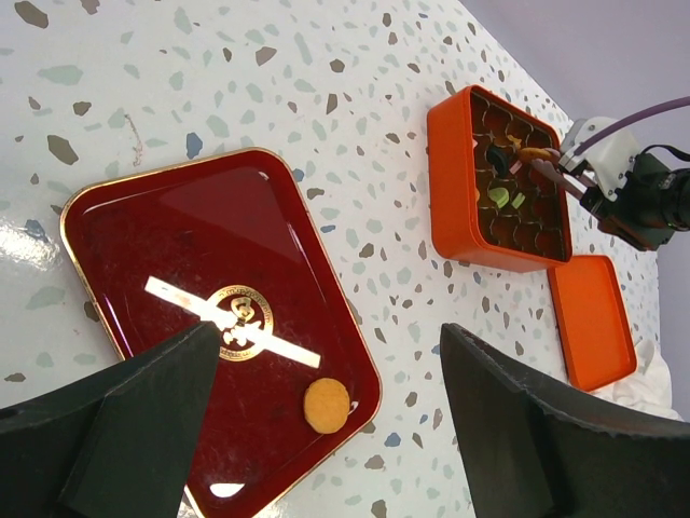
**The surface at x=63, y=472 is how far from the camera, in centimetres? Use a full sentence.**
In camera coordinates, the surface at x=63, y=472 has a depth of 6.7 cm.

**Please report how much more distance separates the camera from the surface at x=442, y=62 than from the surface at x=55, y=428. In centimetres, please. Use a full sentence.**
How much farther the surface at x=442, y=62 is than the surface at x=55, y=428 from the camera: 45.9 cm.

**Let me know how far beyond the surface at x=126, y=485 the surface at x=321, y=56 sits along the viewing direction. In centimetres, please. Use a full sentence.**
The depth of the surface at x=321, y=56 exceeds that of the surface at x=126, y=485 by 32.4 cm.

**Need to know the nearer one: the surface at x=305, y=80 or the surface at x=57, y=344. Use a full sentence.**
Looking at the surface at x=305, y=80 and the surface at x=57, y=344, what sits nearer the lens is the surface at x=57, y=344.

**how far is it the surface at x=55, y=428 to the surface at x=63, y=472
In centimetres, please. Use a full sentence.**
Measured point to point, the surface at x=55, y=428 and the surface at x=63, y=472 are 0.8 cm apart.

